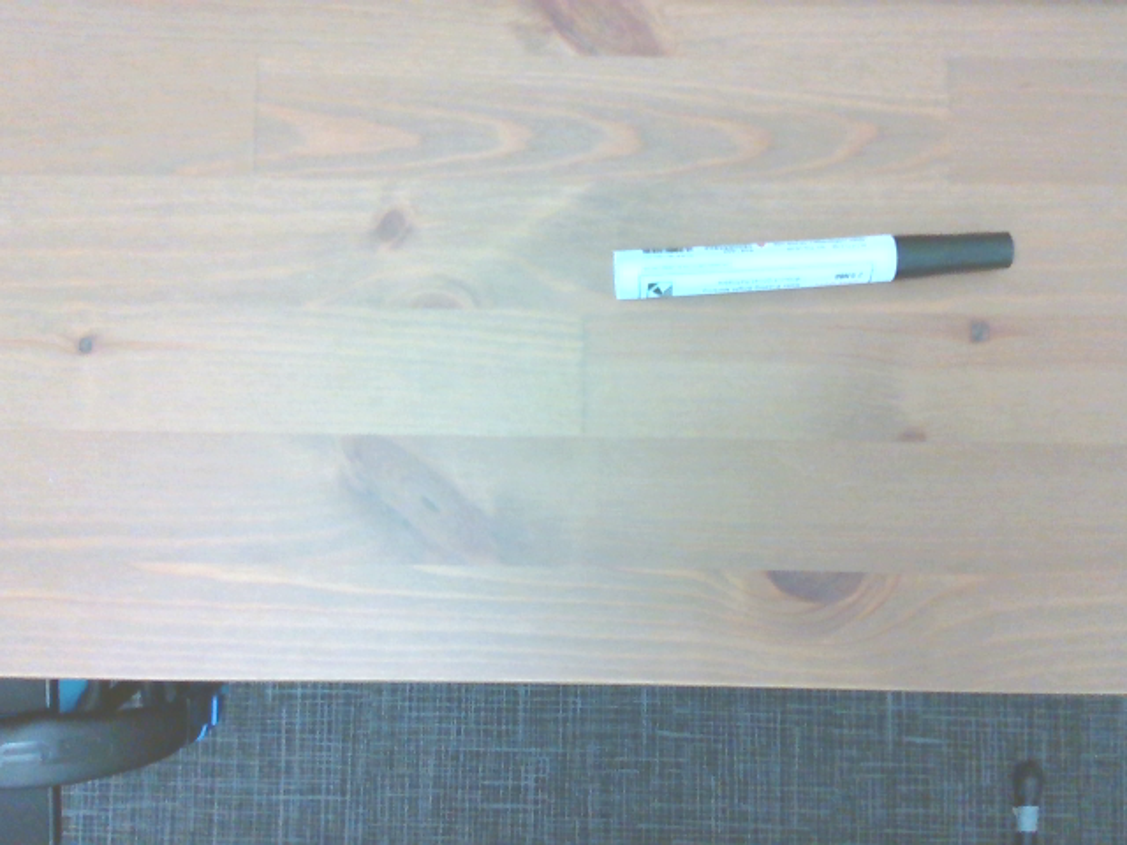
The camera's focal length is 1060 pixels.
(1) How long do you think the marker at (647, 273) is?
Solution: 136 mm
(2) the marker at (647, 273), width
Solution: 15 mm
